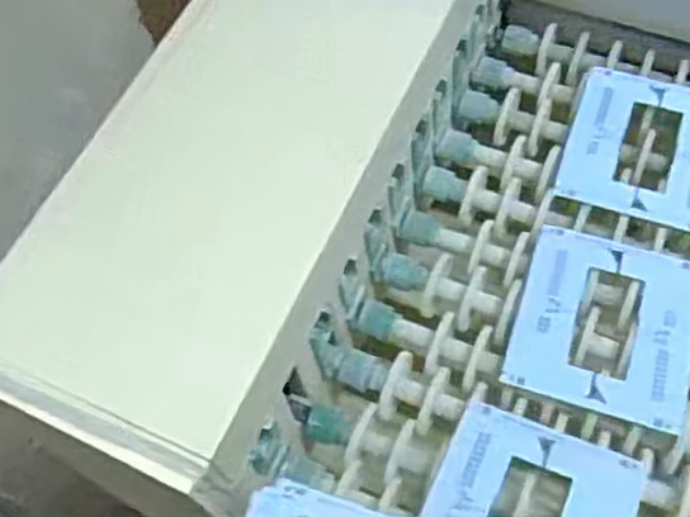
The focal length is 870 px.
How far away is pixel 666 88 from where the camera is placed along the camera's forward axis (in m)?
0.578

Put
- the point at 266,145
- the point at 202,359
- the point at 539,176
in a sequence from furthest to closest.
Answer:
the point at 539,176, the point at 266,145, the point at 202,359

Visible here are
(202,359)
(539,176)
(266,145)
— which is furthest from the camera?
(539,176)

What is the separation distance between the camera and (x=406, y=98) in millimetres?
491

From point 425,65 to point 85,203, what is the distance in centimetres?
20.6

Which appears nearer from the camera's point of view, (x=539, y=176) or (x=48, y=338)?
(x=48, y=338)

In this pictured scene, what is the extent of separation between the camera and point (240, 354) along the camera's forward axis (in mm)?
420

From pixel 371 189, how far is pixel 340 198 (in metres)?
0.037

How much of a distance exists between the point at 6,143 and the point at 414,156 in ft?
1.437

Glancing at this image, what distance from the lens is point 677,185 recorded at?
0.547 metres

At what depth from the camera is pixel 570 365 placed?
499 millimetres

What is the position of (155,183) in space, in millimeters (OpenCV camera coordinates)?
(-102, -41, 466)

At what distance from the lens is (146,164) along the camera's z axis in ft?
1.548

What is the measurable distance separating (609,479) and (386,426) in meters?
0.134

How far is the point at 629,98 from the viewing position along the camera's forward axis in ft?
1.893

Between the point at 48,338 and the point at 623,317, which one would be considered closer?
the point at 48,338

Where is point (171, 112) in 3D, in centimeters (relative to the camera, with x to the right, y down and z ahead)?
(-9.7, -8.3, 48.4)

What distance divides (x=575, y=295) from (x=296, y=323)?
0.580 ft

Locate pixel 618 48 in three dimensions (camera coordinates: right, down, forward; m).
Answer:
(0.197, -0.152, 0.609)

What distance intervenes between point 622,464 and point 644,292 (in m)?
0.113

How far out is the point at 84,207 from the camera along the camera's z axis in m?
0.463

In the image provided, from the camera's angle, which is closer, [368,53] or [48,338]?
[48,338]

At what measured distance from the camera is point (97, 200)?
465 mm
